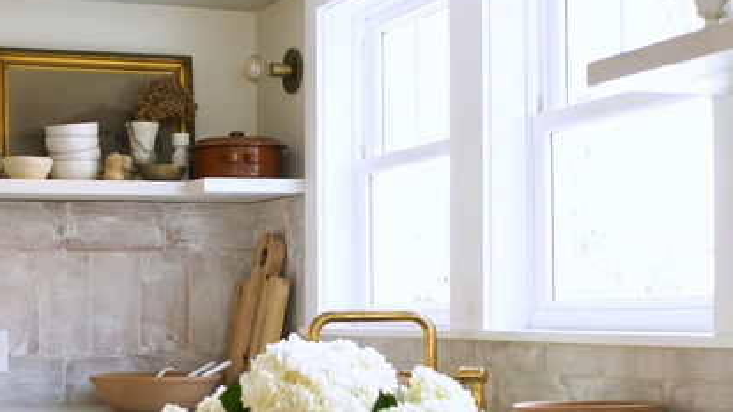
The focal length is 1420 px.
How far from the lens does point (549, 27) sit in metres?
2.91

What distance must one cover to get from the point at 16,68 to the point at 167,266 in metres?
0.71

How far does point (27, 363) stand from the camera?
3.95 metres

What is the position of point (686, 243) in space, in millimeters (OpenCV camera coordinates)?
(569, 66, 2531)

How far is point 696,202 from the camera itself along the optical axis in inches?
98.3

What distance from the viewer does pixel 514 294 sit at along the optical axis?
9.59 ft

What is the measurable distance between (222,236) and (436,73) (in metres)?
1.05

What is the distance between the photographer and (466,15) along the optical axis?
9.84ft

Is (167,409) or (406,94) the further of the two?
(406,94)

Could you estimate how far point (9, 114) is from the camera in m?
3.90

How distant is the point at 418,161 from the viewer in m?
3.42

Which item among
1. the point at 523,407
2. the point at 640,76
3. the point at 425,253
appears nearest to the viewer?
the point at 640,76

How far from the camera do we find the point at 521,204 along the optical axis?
2942mm

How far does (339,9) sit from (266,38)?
1.58 feet

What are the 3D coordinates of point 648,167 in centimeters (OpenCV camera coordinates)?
(52, -7, 263)

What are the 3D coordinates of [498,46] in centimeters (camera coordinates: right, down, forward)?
(27, -33, 294)

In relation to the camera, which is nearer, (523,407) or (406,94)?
(523,407)

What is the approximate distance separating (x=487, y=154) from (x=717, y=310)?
0.81 m

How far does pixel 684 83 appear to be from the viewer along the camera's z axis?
2.03 m

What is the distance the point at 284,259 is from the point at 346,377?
1704mm

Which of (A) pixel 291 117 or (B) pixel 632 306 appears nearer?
(B) pixel 632 306

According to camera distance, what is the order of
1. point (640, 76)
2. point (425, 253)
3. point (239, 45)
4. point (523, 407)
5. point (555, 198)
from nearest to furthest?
point (640, 76) < point (523, 407) < point (555, 198) < point (425, 253) < point (239, 45)

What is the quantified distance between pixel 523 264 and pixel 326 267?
902 millimetres
